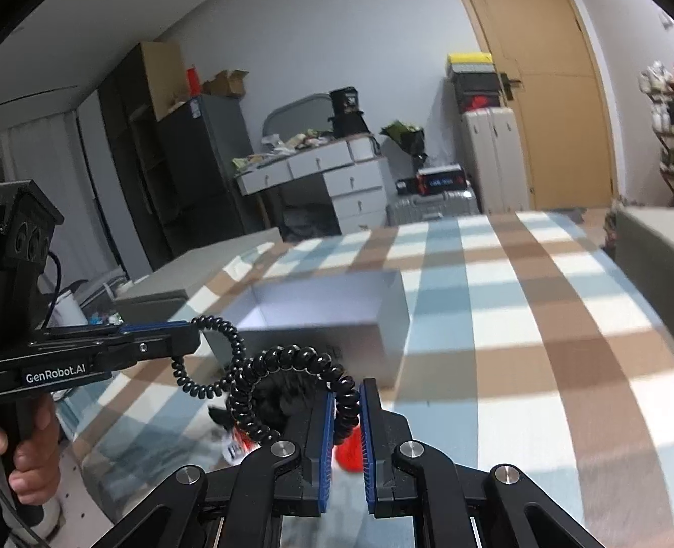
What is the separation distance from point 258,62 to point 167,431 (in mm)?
2598

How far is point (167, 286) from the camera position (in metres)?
0.62

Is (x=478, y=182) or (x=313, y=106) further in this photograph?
(x=313, y=106)

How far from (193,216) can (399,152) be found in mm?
1581

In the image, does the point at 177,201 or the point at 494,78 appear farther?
the point at 177,201

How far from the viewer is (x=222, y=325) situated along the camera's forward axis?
18.3 cm

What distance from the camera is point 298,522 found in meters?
0.14

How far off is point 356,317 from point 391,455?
25.8 cm

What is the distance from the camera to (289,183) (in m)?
2.33

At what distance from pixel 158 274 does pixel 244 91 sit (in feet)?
6.59

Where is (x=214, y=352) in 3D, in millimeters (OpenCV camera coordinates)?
(-126, 78, 294)

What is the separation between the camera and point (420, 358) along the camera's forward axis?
0.851 feet

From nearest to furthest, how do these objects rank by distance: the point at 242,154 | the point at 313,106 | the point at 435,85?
1. the point at 435,85
2. the point at 313,106
3. the point at 242,154

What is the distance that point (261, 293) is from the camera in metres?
0.36

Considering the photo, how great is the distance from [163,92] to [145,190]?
0.89 m

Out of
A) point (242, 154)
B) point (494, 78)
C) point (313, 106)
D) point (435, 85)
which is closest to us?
point (494, 78)

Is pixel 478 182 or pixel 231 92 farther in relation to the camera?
pixel 231 92

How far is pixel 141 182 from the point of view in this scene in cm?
231.3

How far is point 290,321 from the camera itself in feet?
1.20

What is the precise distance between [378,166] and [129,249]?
2515 mm

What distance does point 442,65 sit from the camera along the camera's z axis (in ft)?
5.54

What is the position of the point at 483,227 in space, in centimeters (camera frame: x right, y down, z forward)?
(27.1, -9.1, 53.2)

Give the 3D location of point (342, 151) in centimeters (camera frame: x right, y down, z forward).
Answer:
(3.0, -71.5, 171.8)
